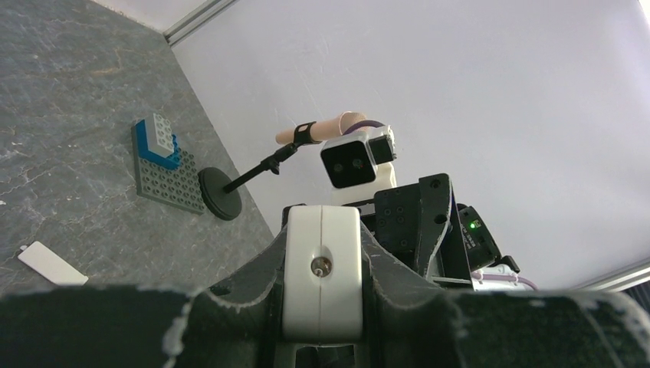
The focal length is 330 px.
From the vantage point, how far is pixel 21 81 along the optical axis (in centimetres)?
38.9

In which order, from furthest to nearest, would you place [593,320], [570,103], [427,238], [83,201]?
[570,103] → [83,201] → [427,238] → [593,320]

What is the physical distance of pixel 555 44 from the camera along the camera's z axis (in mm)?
708

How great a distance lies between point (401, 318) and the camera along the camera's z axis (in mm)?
49

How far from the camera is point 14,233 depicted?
0.31m

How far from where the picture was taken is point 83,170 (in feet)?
1.33

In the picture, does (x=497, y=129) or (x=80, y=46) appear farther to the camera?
(x=497, y=129)

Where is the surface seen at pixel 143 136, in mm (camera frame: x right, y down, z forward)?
(-286, -73, 503)

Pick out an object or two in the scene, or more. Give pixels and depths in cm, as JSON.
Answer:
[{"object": "flat white strip", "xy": [50, 265], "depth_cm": 31.7}, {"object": "remote control", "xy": [322, 271], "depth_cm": 8.5}]

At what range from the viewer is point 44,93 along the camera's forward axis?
40.9 cm

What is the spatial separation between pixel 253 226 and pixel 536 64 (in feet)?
2.36

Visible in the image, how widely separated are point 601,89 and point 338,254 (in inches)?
34.64

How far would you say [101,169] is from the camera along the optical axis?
16.97 inches

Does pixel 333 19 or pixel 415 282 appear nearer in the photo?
pixel 415 282

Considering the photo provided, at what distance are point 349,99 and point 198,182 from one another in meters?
0.40

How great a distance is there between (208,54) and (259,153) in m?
0.28

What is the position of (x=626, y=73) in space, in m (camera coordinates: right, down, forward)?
(0.629, -0.234, 0.694)

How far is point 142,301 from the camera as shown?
3.4cm
